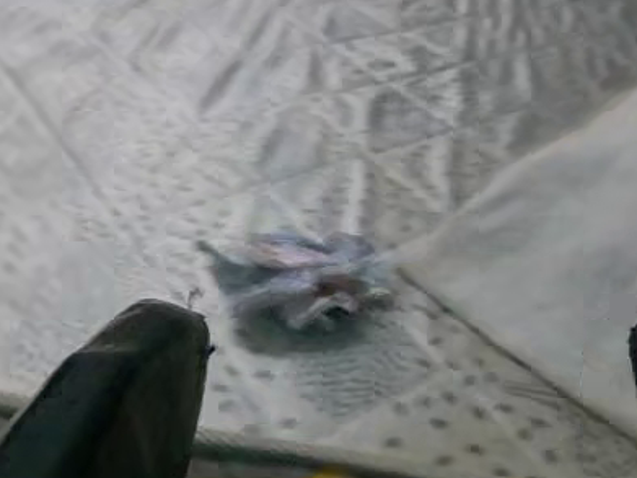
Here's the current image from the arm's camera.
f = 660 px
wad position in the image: column 302, row 274
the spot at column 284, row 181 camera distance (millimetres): 484
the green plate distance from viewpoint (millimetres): not found
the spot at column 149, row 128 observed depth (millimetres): 527
